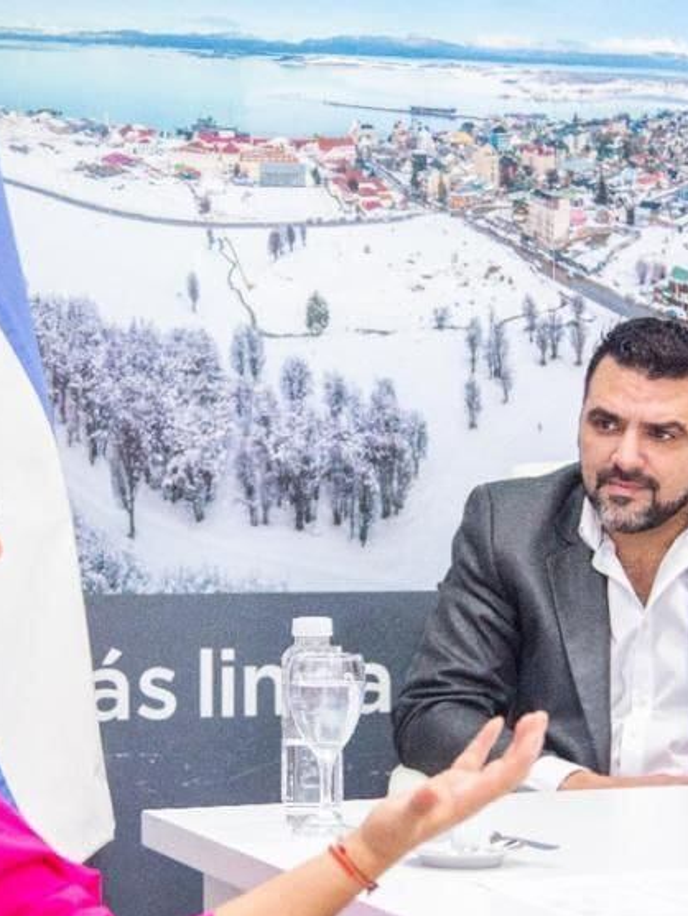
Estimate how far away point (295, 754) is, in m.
2.324
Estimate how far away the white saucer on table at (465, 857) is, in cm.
192.9
